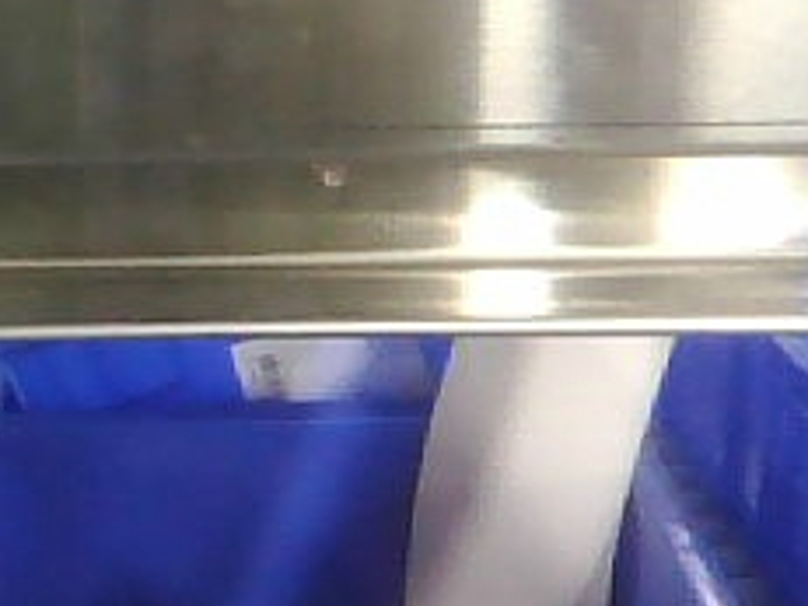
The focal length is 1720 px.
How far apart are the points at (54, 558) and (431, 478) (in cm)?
20.1
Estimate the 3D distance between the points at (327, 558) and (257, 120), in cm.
66.0
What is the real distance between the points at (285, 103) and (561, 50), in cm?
4.4
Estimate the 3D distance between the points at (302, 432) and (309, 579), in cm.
8.0
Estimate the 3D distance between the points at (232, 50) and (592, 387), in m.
0.61
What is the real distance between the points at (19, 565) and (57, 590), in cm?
2.4
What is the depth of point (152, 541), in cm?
89.9
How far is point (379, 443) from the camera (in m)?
0.88
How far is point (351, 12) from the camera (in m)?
0.27
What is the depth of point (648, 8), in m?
0.27
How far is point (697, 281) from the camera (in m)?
0.31
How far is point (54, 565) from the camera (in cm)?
90.0
